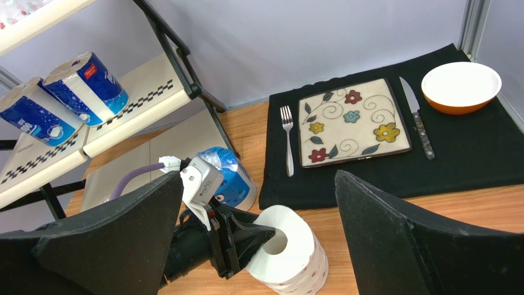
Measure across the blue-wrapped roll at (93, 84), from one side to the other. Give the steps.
Actual span ≈ 10.2 cm
Edge pixels: (67, 107), (109, 72)
Span in pixels = √((109 − 67)² + (107 − 72)²) = 55 px
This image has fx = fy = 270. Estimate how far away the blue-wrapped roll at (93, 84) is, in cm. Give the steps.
Distance from the camera = focal length × actual span / span in pixels = 270 × 10.2 / 55 = 50.1 cm
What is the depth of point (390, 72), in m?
0.618
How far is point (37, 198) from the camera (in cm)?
65.7
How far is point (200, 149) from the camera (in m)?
0.695
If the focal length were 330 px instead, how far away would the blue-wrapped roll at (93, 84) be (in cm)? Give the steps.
Distance from the camera = focal length × actual span / span in pixels = 330 × 10.2 / 55 = 61.2 cm
